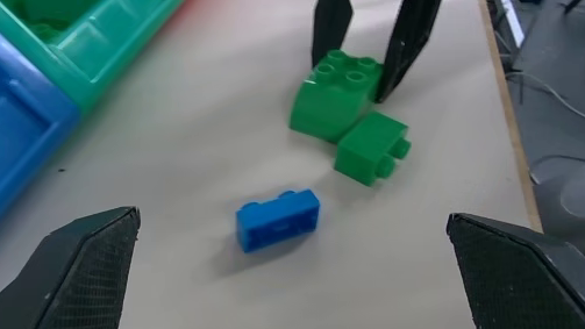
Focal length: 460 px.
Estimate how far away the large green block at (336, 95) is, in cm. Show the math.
Physical span: about 3.5 cm
Edge pixels: (302, 84), (370, 106)
Span in pixels = sqrt((370 - 302)^2 + (106 - 84)^2) = 71 px
Depth = focal length * physical span / span in pixels = 460 * 3.5 / 71 = 22.7 cm
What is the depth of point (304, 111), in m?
0.222
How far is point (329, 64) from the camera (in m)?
0.234
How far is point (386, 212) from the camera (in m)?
0.190
